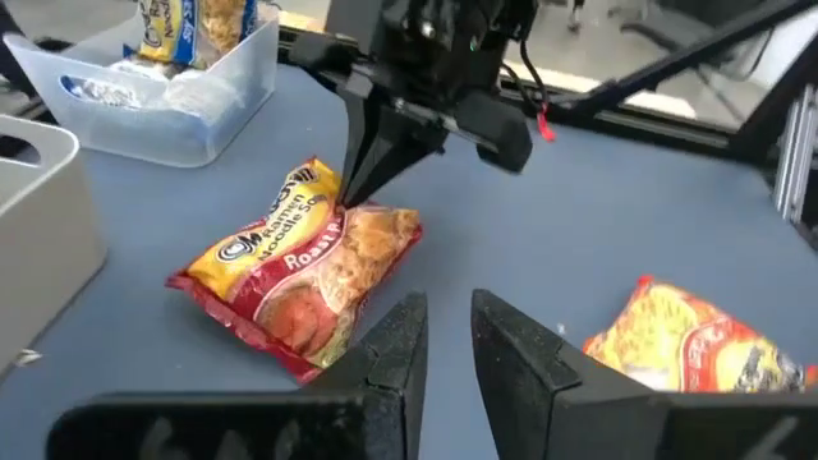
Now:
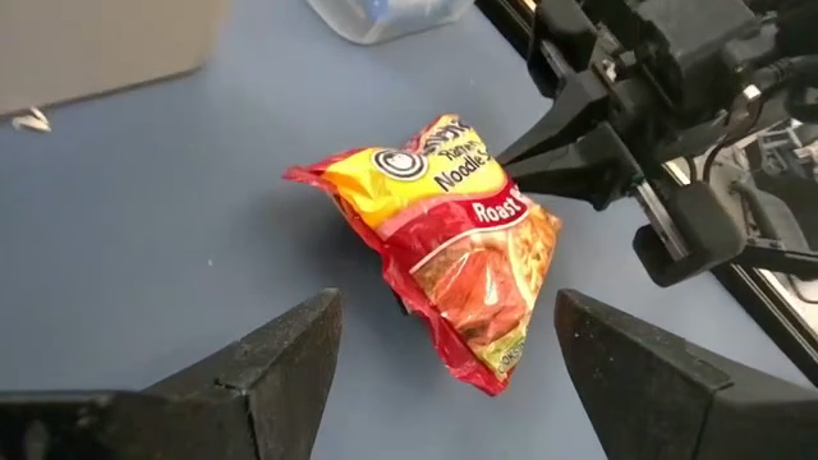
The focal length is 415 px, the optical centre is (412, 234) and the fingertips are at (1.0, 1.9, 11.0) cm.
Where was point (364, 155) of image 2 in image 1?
[211, 252]
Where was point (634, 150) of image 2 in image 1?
[424, 102]
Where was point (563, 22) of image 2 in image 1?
[310, 55]
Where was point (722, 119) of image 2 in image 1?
[445, 48]
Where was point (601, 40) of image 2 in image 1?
[349, 43]
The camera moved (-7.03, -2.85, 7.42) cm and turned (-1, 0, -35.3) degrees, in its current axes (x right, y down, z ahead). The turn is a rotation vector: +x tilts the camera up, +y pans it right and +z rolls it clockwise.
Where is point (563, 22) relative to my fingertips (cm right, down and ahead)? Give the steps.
Match in image 1: (310, 55)
Lens distortion: small
With the camera's turn undone = (310, 55) rotated by (1, 0, 35.3) degrees = (435, 20)
Parallax in x = 435 − 563 = -128 px
Pixels from centre = 435 − 412 = 23 px
Depth = (focal length × move right − pixels from centre × move ahead) ÷ parallax = (415 × (-7.03) − 23 × 7.42) ÷ (-128) = (-2917.45 − 170.66) ÷ (-128) = -3088.11 ÷ (-128) = 24.1 cm
Right of the camera = (x − centre x) × depth ÷ focal length = (563 − 412) × 24.1 ÷ 415 = 8.8 cm
Down from the camera = (y − centre y) × depth ÷ focal length = (22 − 234) × 24.1 ÷ 415 = -12.3 cm
From the fingertips = (right, down, depth) − fingertips = (8.8, -12.3, 24.1) − (1.0, 1.9, 11.0) = (7.8, -14.2, 13.1) cm
Between the fingers? no
